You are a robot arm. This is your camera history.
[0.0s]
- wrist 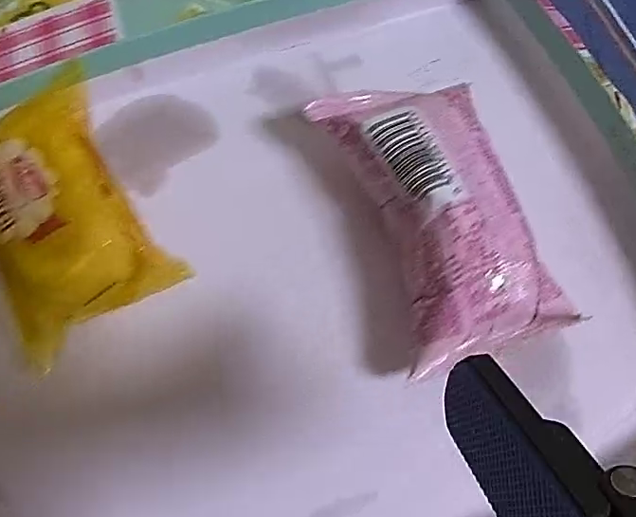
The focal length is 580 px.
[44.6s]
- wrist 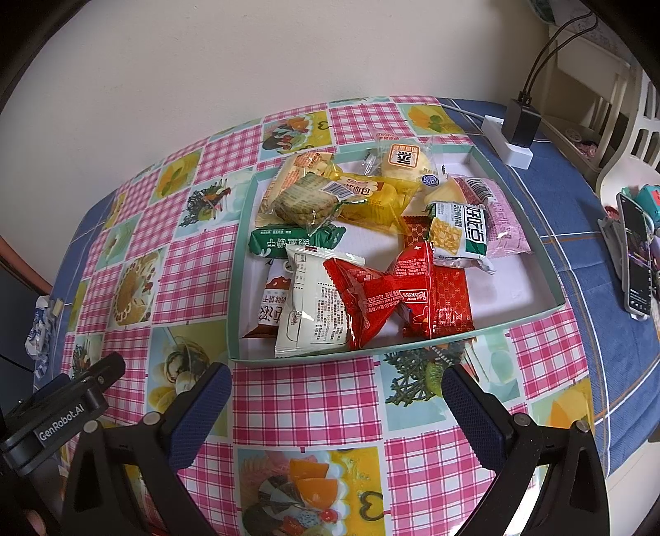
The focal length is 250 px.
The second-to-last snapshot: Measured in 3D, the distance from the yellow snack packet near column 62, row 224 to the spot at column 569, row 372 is 18 centimeters.
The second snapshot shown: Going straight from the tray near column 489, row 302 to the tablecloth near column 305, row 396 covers 18 centimeters.
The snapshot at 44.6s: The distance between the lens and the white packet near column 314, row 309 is 18 centimeters.
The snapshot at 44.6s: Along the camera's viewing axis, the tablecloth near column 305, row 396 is 19 centimeters out.
